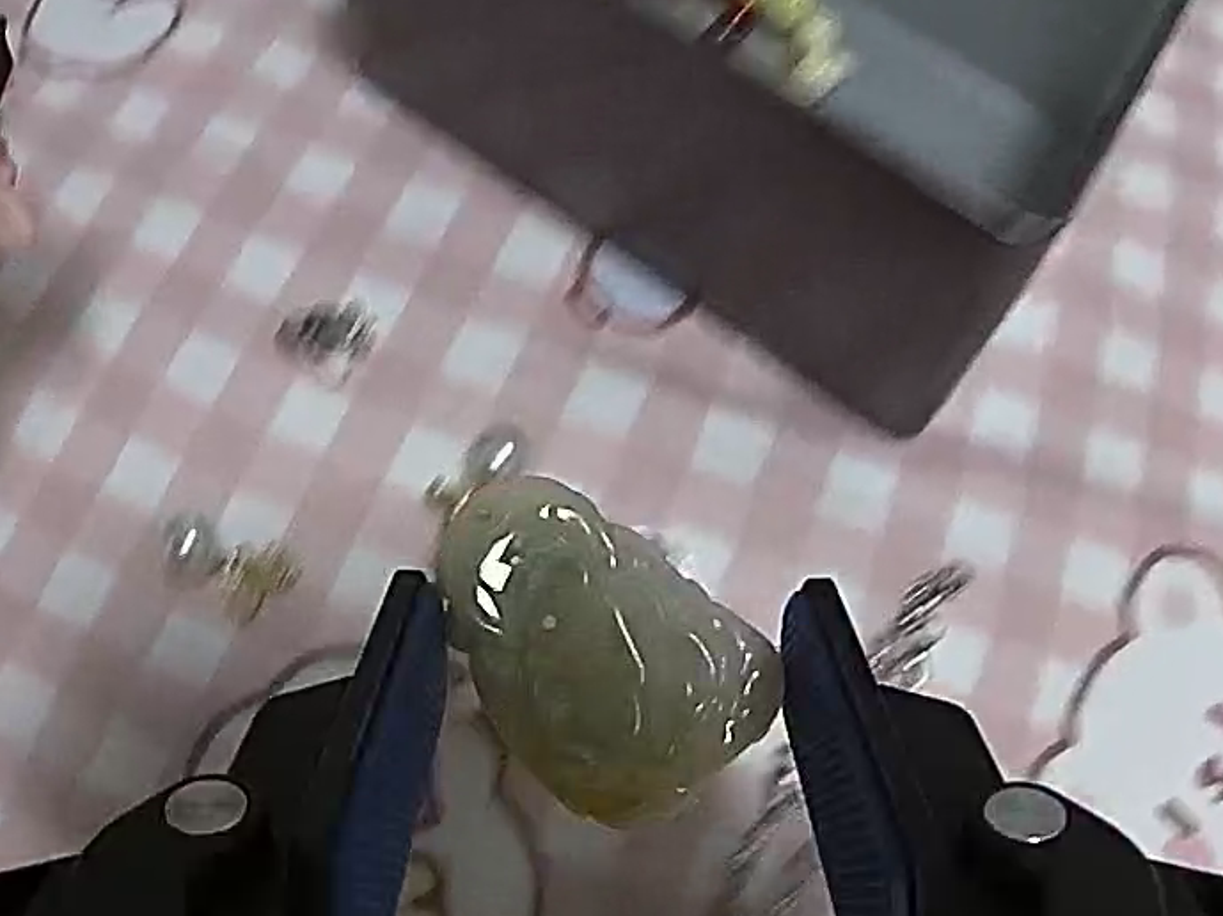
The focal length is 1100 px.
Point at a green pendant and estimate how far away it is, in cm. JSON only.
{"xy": [604, 679], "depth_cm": 11.3}
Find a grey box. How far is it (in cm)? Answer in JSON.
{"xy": [964, 11], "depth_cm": 22.6}
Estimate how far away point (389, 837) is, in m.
0.083
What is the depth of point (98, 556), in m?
0.176
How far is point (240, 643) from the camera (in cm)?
17.1
